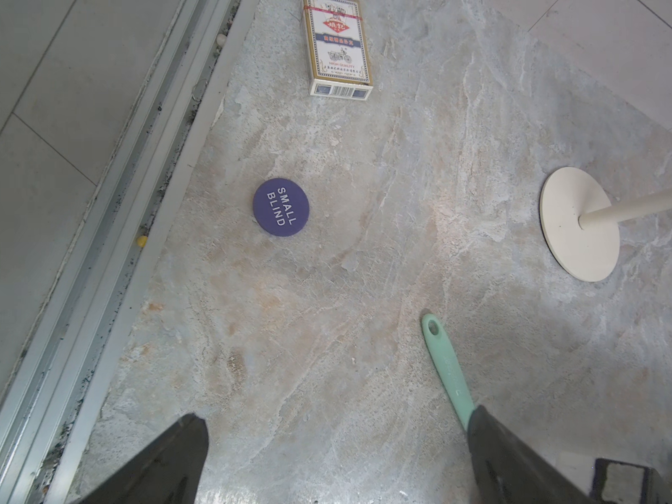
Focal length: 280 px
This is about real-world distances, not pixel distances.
Between pixel 496,394 and pixel 633,140, the distance is 44 centimetres.
Pixel 312,208 lies at roughly 25 centimetres from the camera.
Measured from the camera, pixel 633,140 is 43 centimetres away.
A straight line from pixel 300,446 to pixel 562,89 would be 52 centimetres long.
